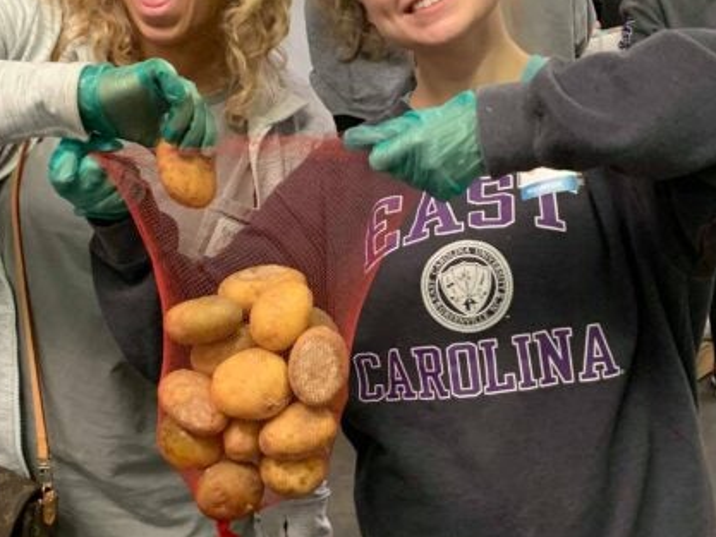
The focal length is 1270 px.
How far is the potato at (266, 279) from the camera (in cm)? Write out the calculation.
Opposite edges: (217, 292), (306, 283)
True span ≈ 8.2 cm
Span in the image = √((306 - 217)² + (292 - 283)²) = 89 px
Depth = focal length × true span / span in the image = 1270 × 8.2 / 89 = 117.0 cm
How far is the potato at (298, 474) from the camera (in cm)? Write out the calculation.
Opposite edges: (260, 477), (328, 473)
True span ≈ 6.1 cm
Span in the image = √((328 - 260)² + (477 - 473)²) = 68 px
Depth = focal length × true span / span in the image = 1270 × 6.1 / 68 = 113.9 cm
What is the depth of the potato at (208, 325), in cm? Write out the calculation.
Opposite edges: (164, 330), (243, 313)
True span ≈ 7.2 cm
Span in the image = √((243 - 164)² + (330 - 313)²) = 81 px
Depth = focal length × true span / span in the image = 1270 × 7.2 / 81 = 112.9 cm
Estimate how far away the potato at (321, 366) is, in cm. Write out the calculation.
Opposite edges: (318, 324), (318, 409)
True span ≈ 7.3 cm
Span in the image = 409 - 324 = 85 px
Depth = focal length × true span / span in the image = 1270 × 7.3 / 85 = 109.1 cm
